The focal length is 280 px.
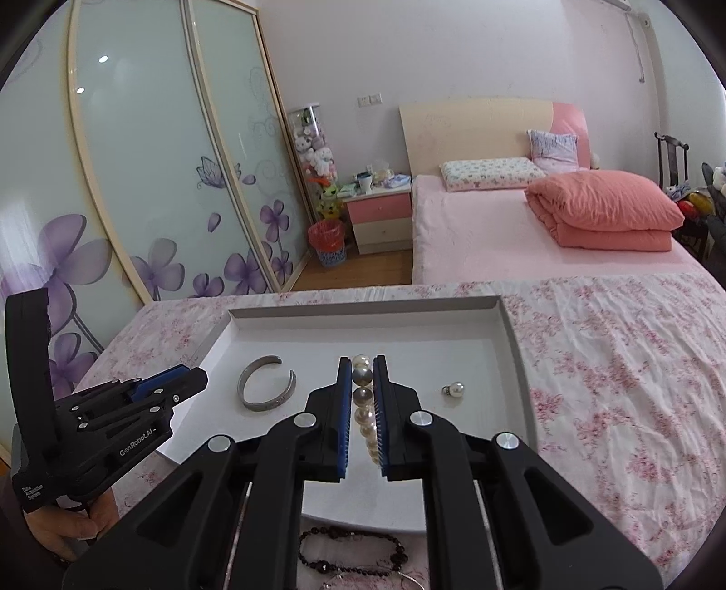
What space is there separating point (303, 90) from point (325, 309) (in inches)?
83.46

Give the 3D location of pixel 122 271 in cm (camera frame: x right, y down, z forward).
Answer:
(-82.2, -7.9, 69.5)

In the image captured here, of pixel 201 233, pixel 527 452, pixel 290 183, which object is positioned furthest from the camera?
pixel 290 183

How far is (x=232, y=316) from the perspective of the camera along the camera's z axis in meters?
0.336

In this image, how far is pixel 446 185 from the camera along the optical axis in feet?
5.059

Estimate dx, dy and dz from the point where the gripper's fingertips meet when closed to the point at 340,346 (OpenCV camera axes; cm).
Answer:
(-2.3, 1.7, 15.5)

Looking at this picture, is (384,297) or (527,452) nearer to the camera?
(527,452)

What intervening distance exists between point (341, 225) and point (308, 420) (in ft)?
6.328

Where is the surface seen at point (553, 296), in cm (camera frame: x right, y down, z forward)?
(22.4, 0.2, 27.2)

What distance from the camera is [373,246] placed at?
198.3 cm

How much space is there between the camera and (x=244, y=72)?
130.3cm

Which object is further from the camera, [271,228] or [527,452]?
[271,228]

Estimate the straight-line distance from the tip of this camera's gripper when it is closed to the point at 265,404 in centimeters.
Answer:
15.1

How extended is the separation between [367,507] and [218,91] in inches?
71.14

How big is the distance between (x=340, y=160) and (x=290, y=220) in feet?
1.991

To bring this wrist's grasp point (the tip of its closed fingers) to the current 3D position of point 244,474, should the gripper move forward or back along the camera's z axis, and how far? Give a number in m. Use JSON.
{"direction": "back", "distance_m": 0.071}

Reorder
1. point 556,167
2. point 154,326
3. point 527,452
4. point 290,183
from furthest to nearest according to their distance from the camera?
point 290,183, point 556,167, point 154,326, point 527,452

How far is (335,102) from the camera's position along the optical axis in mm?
1716

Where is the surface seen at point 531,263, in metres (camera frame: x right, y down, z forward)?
(0.578, -0.109, 0.832)

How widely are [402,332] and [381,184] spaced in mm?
1772

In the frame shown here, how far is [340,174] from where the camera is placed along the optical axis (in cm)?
204.6

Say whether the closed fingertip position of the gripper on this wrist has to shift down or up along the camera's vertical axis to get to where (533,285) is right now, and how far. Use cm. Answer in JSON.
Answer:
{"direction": "up", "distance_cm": 4.7}

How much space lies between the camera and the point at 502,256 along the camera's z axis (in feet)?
2.950

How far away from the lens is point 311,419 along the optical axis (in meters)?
0.074

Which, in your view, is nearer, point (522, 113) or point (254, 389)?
point (254, 389)

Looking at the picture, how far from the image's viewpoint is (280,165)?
1.813 metres

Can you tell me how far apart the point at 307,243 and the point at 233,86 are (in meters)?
1.356
